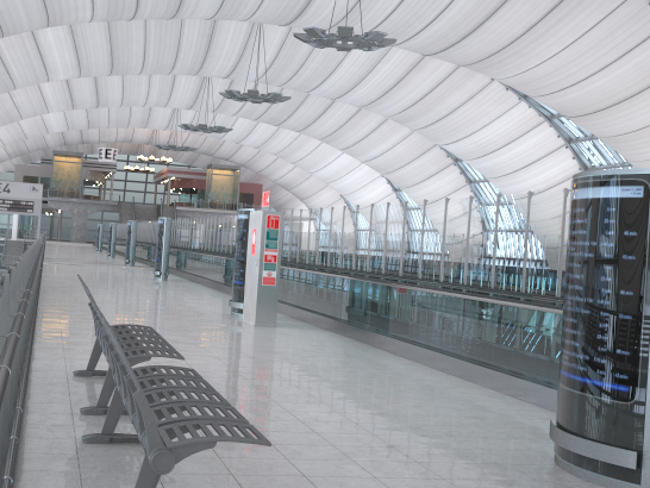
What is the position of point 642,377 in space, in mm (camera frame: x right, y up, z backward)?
(1810, -765, -6114)

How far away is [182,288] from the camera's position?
2712 cm

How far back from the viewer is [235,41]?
6194 cm

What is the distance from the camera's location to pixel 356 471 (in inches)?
243

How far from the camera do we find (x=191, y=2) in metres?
46.6

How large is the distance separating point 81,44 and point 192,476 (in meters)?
57.5

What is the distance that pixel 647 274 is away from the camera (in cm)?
612

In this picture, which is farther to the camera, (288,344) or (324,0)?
(324,0)

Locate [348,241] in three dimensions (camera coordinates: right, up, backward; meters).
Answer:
(0.47, 0.06, -21.78)

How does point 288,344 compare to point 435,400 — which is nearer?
point 435,400

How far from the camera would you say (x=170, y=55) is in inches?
2483

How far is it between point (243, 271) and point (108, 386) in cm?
1066

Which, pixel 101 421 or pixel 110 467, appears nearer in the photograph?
pixel 110 467

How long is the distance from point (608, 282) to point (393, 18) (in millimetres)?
43170

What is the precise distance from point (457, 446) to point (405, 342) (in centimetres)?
595

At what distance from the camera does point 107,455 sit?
6118 mm

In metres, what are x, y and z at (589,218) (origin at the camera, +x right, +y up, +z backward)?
(1.63, 0.16, -6.56)

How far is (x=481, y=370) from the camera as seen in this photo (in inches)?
428

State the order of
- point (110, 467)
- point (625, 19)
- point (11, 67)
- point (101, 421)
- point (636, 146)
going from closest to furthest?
1. point (110, 467)
2. point (101, 421)
3. point (625, 19)
4. point (636, 146)
5. point (11, 67)

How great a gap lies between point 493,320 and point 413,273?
22.6 ft

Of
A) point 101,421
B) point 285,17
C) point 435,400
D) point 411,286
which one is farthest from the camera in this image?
point 285,17

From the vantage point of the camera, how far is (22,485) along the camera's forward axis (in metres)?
5.26

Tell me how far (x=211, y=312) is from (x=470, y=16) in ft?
104
